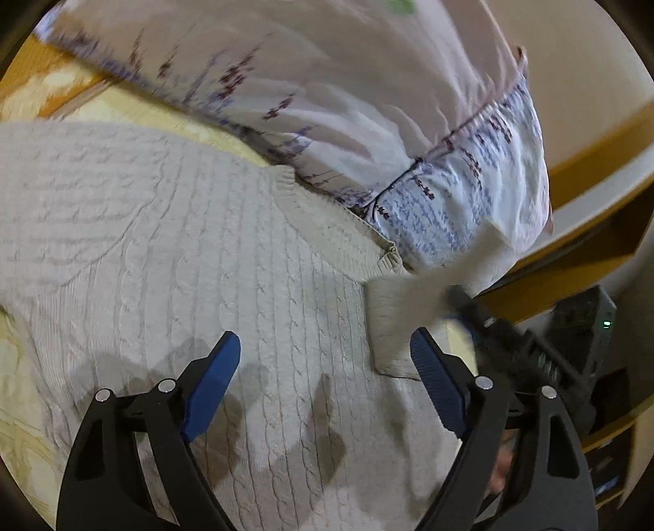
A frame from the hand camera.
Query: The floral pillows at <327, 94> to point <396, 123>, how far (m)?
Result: 0.086 metres.
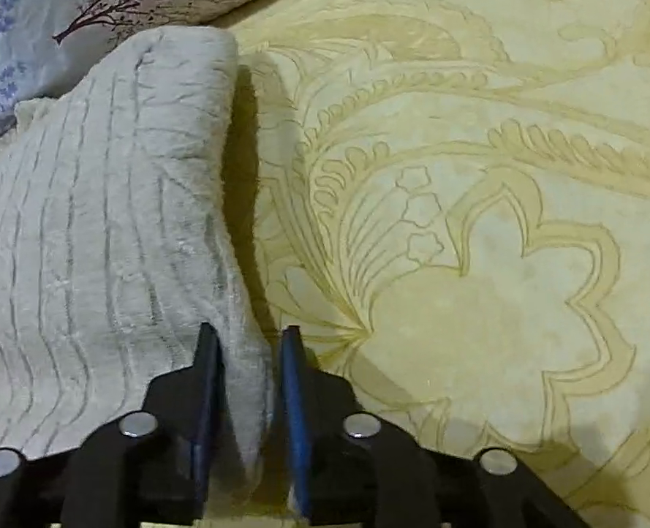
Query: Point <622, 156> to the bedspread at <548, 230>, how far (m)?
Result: 0.040 metres.
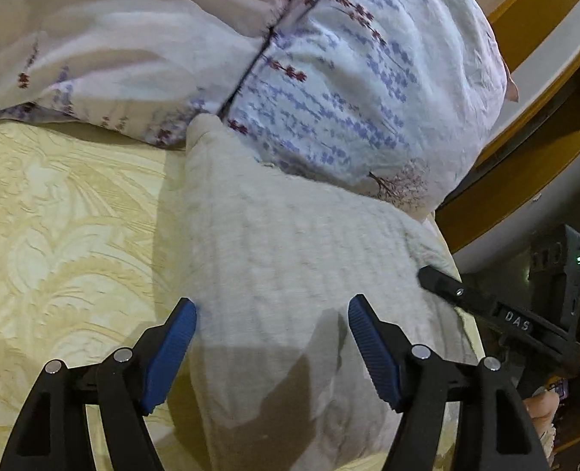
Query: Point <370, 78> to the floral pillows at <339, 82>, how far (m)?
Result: 0.029 metres.
